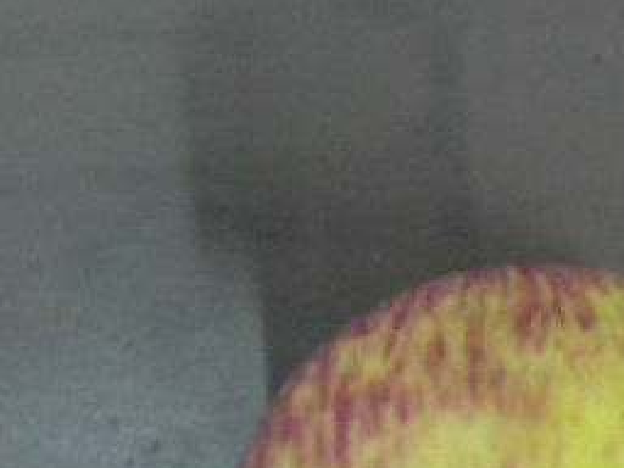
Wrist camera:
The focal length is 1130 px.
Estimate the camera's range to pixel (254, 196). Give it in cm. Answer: Roughly 15.4 centimetres
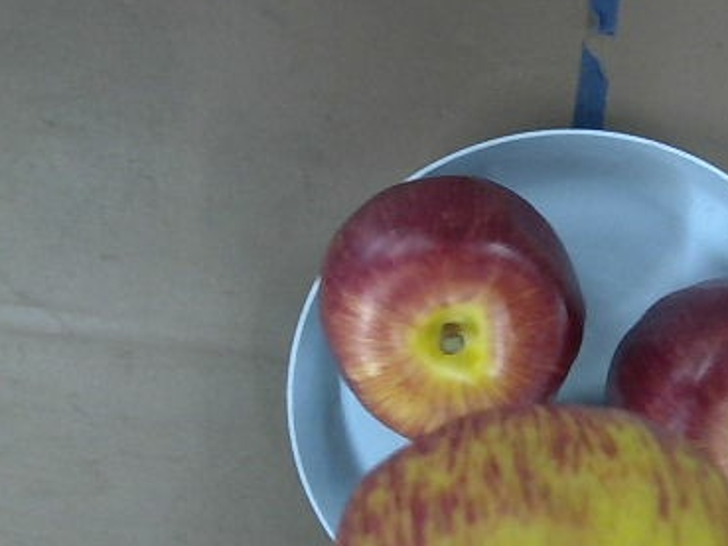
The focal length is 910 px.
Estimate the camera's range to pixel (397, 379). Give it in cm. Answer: Roughly 25.1 centimetres
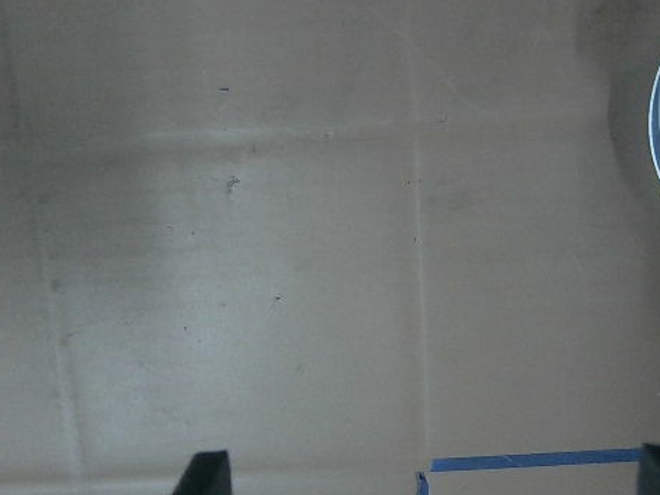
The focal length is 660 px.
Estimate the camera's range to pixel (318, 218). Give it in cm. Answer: Roughly 44.4 centimetres
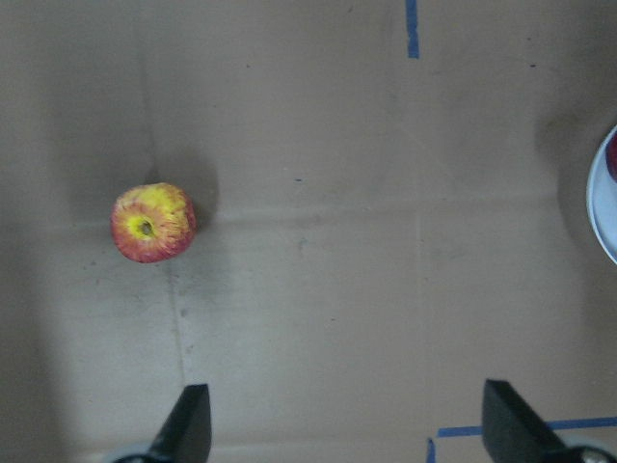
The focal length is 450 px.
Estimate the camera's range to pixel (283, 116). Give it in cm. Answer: Roughly 41.9 centimetres
